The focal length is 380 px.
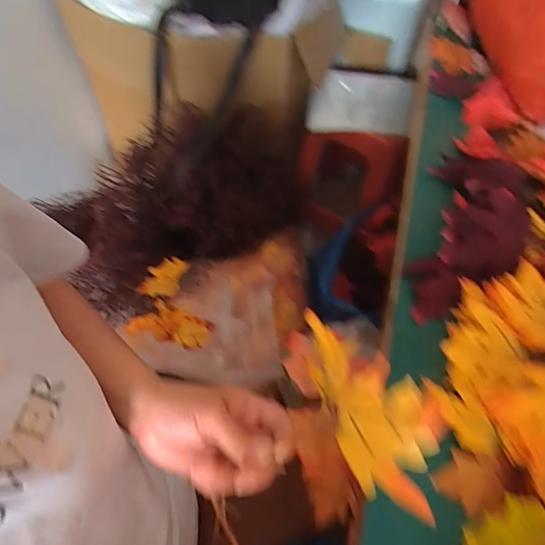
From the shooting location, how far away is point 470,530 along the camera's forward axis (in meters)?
0.296

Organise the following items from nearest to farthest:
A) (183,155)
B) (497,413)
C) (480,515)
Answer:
(480,515), (497,413), (183,155)

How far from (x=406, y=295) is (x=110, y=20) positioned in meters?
1.041

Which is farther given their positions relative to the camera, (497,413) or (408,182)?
(408,182)

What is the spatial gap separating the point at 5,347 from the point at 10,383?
0.023 m

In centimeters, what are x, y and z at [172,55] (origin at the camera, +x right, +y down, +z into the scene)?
(-24.7, -53.6, 93.1)

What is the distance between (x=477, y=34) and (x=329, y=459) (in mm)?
793

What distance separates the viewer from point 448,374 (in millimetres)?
366

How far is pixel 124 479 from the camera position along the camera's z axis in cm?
30.1

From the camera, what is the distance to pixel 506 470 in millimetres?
309

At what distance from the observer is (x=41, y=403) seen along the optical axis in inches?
9.11

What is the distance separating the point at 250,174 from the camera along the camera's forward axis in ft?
3.962

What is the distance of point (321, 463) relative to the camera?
394mm

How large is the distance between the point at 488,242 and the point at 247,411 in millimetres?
316

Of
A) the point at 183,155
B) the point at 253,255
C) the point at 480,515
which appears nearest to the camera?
the point at 480,515

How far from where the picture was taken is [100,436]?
0.904 feet

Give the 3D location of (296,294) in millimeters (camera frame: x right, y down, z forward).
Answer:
(58, 54, 914)

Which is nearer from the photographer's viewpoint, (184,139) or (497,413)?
(497,413)

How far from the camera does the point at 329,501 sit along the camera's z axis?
409 millimetres

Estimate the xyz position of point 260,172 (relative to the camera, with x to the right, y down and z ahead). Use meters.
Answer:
(-0.039, -0.318, 1.208)

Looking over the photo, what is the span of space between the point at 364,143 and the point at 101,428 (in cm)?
98.9

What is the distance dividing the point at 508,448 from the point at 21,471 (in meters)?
0.358

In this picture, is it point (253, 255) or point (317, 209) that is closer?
point (253, 255)
